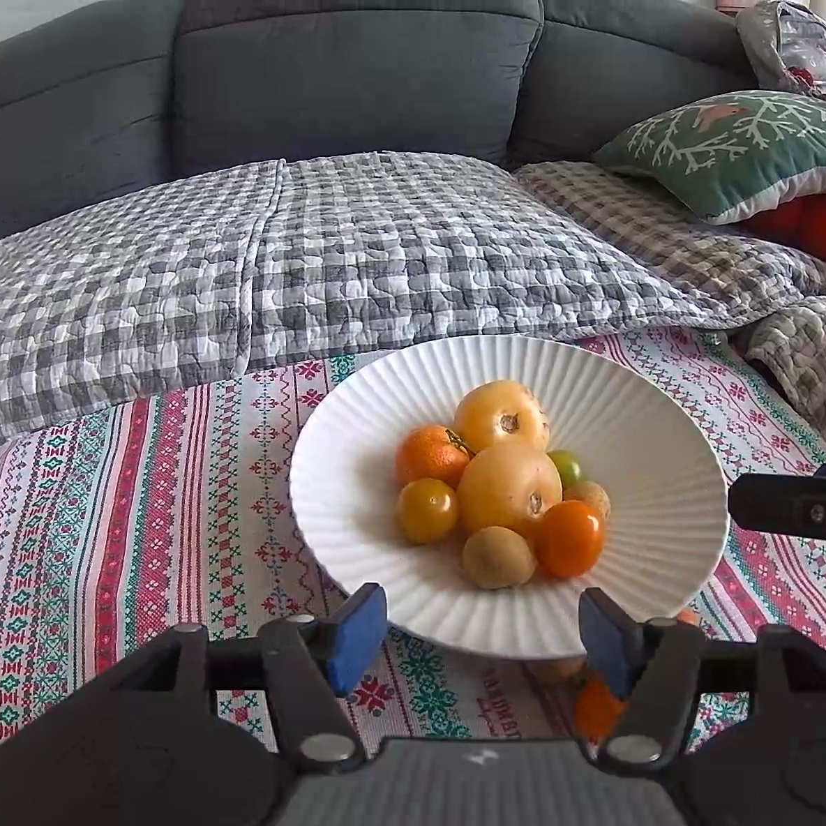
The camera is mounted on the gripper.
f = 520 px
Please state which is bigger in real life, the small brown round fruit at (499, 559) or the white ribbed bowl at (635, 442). white ribbed bowl
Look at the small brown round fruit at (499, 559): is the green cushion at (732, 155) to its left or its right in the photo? right
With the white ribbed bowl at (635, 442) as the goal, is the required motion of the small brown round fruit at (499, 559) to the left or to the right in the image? right
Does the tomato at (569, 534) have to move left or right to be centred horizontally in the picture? left
